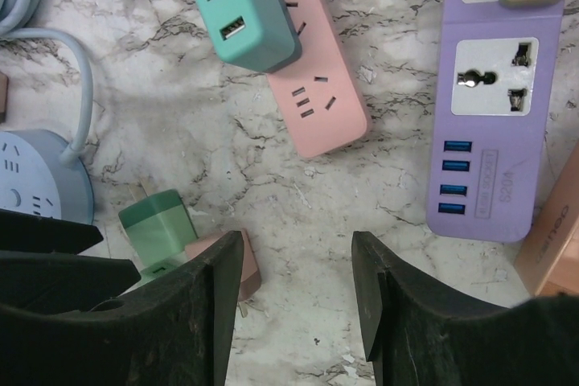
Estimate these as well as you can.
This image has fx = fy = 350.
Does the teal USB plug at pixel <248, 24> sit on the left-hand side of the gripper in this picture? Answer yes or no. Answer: Yes
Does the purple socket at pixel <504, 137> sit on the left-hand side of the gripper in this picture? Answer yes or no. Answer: No
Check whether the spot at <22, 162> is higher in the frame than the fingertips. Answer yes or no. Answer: Yes
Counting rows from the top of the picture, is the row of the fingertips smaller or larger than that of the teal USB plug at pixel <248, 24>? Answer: Larger
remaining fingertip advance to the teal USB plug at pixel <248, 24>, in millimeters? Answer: Approximately 66 millimeters
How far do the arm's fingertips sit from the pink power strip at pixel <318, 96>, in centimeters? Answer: Approximately 8.2 centimeters
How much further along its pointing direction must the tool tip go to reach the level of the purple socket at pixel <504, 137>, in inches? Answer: Approximately 1.6 inches
